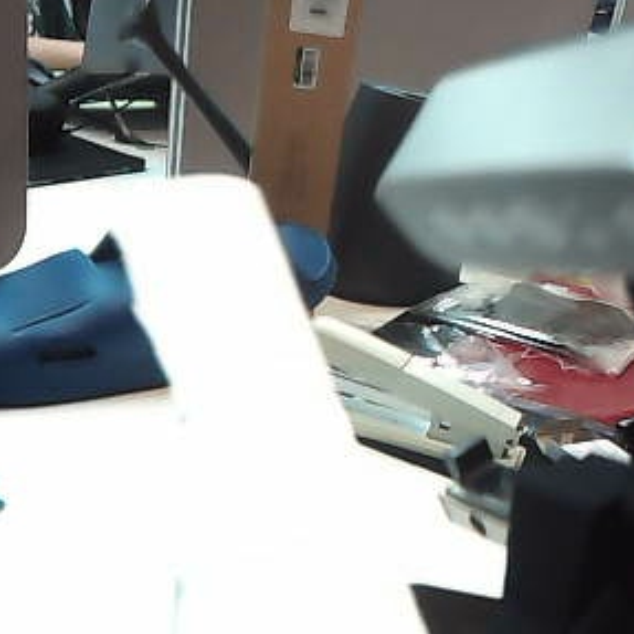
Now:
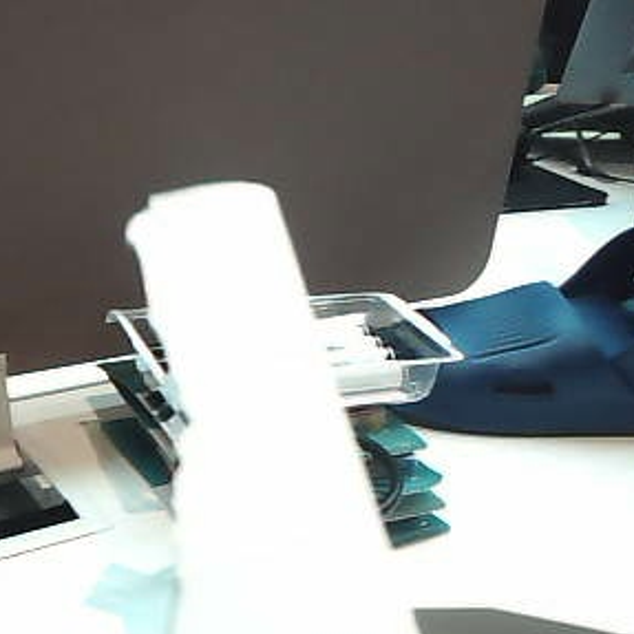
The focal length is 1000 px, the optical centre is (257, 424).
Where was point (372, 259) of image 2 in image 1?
out of view
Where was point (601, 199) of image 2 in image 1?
[140, 165]
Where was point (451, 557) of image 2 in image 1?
[13, 532]
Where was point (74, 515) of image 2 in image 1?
out of view
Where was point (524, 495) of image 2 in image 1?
[78, 459]
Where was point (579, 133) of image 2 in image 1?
[113, 102]
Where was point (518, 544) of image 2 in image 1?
[73, 507]
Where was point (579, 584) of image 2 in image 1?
[133, 533]
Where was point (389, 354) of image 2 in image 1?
out of view
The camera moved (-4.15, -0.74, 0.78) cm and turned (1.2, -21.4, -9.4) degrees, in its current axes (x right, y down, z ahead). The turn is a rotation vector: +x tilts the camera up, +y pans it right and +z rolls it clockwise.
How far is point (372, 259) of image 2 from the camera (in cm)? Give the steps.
In image 1: out of view, so can't triangulate
Depth by eye ~ 73.5 cm
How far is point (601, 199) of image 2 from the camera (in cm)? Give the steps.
In image 1: (140, 165)
Lens distortion: small
With the camera's turn undone = (140, 165) rotated by (-1.2, 21.4, 9.4) degrees = (562, 194)
Disparity in x = 562 - 601 = -39 px
Pixels from centre = 562 - 257 = 305 px
Depth = (focal length * move right - pixels from centre * move ahead) / disparity = (1000 * (-4.15) - 305 * 0.78) / (-39) = (-4150 - 237.9) / (-39) = -4387.9 / (-39) = 112.5 cm
